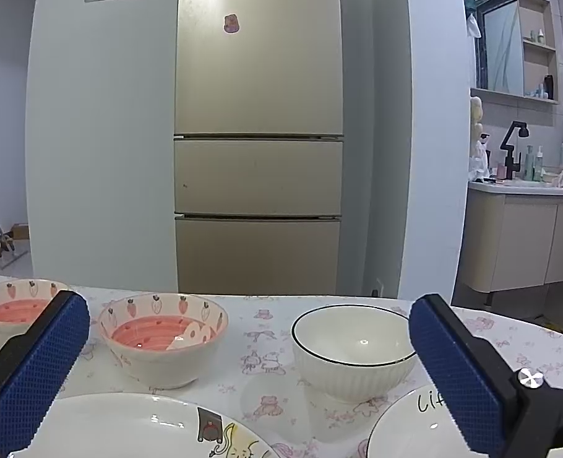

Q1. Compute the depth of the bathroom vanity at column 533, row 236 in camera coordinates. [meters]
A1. 1.296 m

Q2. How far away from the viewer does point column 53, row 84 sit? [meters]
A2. 1.503 m

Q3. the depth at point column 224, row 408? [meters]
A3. 0.303 m

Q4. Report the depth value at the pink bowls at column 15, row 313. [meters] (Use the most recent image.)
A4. 0.350 m

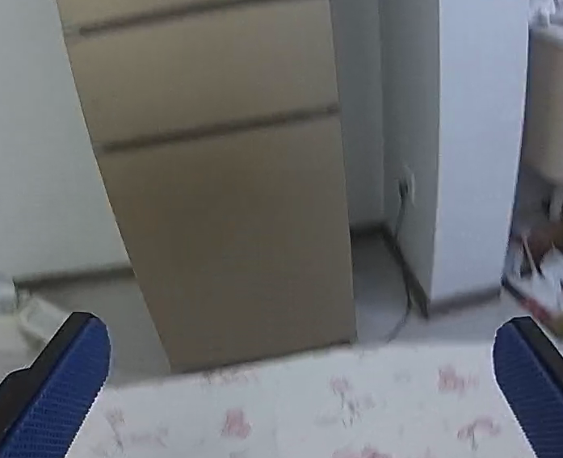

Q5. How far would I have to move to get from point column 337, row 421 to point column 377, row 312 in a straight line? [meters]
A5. 1.149 m

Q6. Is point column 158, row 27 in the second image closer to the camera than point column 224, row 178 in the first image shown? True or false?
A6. true

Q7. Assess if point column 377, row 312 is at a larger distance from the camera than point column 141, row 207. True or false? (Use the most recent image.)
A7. true

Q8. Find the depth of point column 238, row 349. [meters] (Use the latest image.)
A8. 1.312 m

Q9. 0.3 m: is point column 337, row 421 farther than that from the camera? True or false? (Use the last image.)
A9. true

